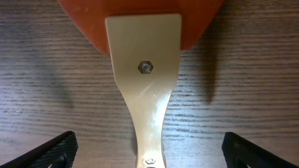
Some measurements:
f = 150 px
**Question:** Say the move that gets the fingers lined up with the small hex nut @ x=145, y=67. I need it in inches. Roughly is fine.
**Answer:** 0 in left and 2 in up should do it.

